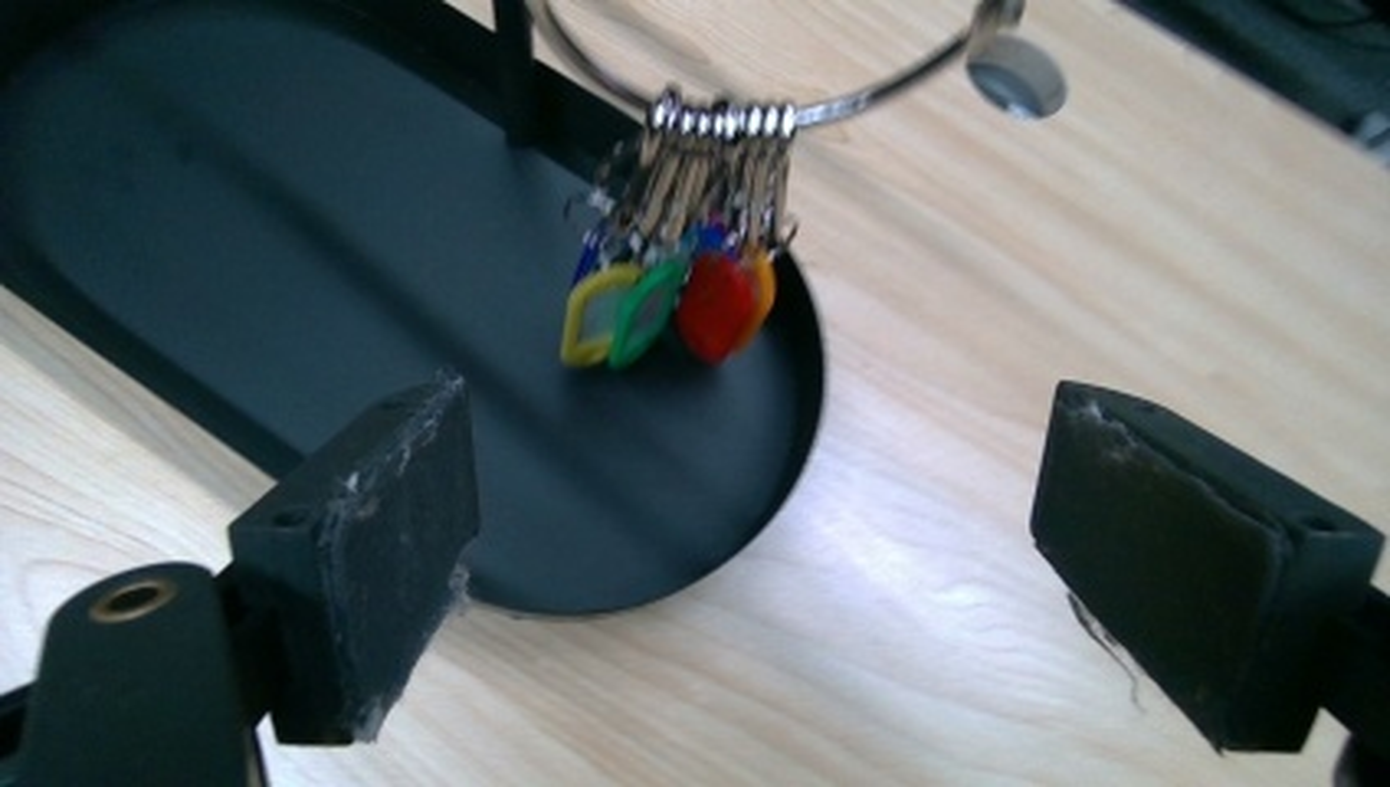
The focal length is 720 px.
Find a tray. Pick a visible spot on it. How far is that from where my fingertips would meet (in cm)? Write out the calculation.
Where the fingertips would meet: pixel (750, 434), depth: about 11.2 cm
Tray: pixel (286, 231), depth: about 23.6 cm
Forward = object depth - fingertip depth = 23.6 - 11.2 = 12.4 cm
Right of the fingertips: about -14.4 cm
Down from the fingertips: about -6.0 cm
Straight-line distance = sqrt(forward^2 + right^2 + down^2) = sqrt(12.4^2 + (-14.4)^2 + (-6.0)^2) = 19.9 cm
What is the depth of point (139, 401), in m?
0.211
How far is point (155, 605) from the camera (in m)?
0.061
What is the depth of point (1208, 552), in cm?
7.0
